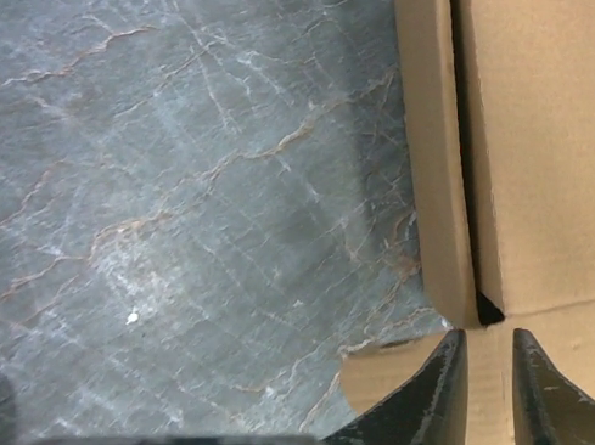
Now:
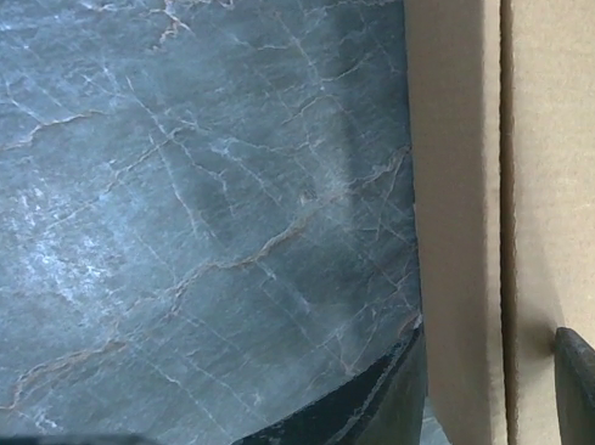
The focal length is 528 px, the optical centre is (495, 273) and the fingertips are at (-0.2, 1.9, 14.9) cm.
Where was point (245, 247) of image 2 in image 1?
[265, 142]
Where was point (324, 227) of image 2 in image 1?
[329, 130]
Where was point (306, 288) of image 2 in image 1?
[315, 181]
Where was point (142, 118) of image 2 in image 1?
[185, 33]
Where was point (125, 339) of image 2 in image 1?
[172, 212]
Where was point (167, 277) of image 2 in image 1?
[204, 163]
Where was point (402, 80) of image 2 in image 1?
[390, 8]
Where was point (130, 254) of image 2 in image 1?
[176, 142]
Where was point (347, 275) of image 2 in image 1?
[349, 172]
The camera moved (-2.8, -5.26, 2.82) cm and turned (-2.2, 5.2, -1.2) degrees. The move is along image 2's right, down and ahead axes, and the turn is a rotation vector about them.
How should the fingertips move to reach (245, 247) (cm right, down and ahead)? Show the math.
Match in image 1: (265, 142)
Lens distortion: small
Corrected for the turn = (265, 142) rotated by (2.2, -5.2, 1.2) degrees = (206, 108)
Disparity in y = 108 - 247 = -139 px
Pixels from centre = 108 - 273 = -165 px
Depth = (focal length × move down - pixels from centre × move ahead) / disparity = (528 × (-5.26) - (-165) × 2.82) / (-139) = (-2777.28 - (-465.3)) / (-139) = -2311.98 / (-139) = 16.6 cm
Right of the camera = (x - centre x) × depth / focal length = (245 - 495) × 16.6 / 528 = -7.9 cm
Down from the camera = (y - centre y) × depth / focal length = (247 - 273) × 16.6 / 528 = -0.8 cm
Offset = (right, down, depth) - fingertips = (-7.9, -0.8, 16.6) - (-0.2, 1.9, 14.9) = (-7.7, -2.7, 1.7) cm
If I closed now, would that point be between the fingertips? no
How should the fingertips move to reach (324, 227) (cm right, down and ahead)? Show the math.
Match in image 1: (329, 130)
Lens distortion: small
Corrected for the turn = (329, 130) rotated by (2.2, -5.2, 1.2) degrees = (276, 99)
Disparity in y = 99 - 227 = -128 px
Pixels from centre = 99 - 273 = -174 px
Depth = (focal length × move down - pixels from centre × move ahead) / disparity = (528 × (-5.26) - (-174) × 2.82) / (-128) = (-2777.28 - (-490.68)) / (-128) = -2286.6 / (-128) = 17.9 cm
Right of the camera = (x - centre x) × depth / focal length = (324 - 495) × 17.9 / 528 = -5.8 cm
Down from the camera = (y - centre y) × depth / focal length = (227 - 273) × 17.9 / 528 = -1.6 cm
Offset = (right, down, depth) - fingertips = (-5.8, -1.6, 17.9) - (-0.2, 1.9, 14.9) = (-5.6, -3.5, 3.0) cm
If I closed now, would that point be between the fingertips? no
